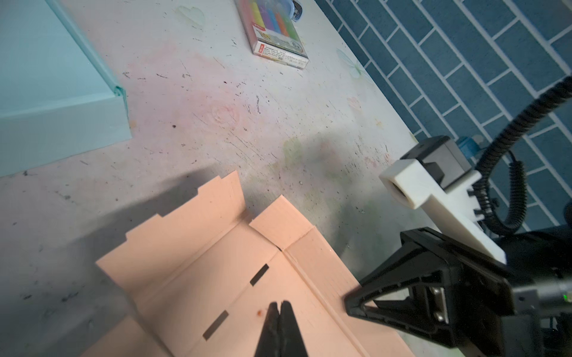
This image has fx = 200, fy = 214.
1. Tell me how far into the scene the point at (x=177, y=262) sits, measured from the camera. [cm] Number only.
14.4
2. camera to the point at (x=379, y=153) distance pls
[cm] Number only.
36.9
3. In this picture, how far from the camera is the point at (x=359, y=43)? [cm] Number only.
55.5
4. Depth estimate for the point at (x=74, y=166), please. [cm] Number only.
14.6
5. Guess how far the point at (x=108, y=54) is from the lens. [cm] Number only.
19.2
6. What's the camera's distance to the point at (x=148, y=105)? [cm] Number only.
19.1
